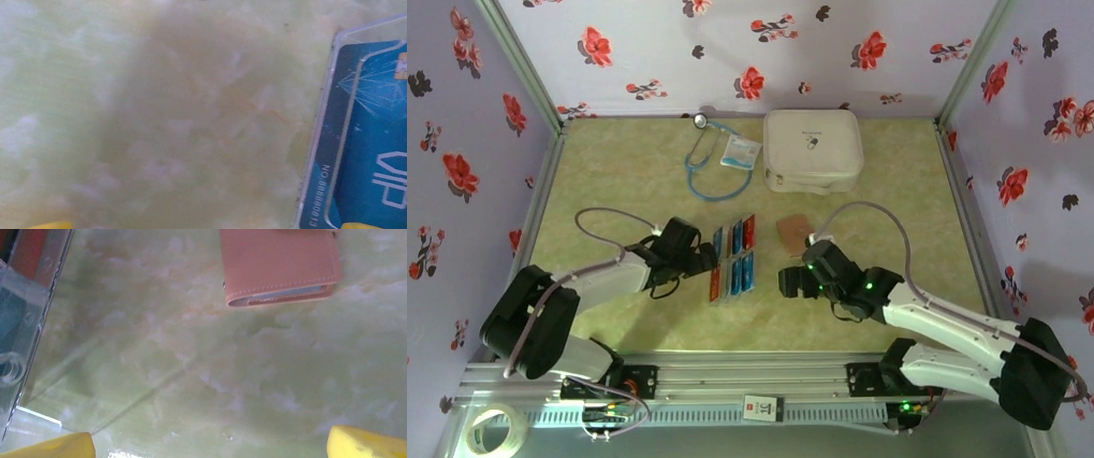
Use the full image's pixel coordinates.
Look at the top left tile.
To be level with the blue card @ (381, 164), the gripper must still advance 1.0 centimetres.
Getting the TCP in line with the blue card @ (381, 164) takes 6.3 centimetres to the right and 1.8 centimetres up.
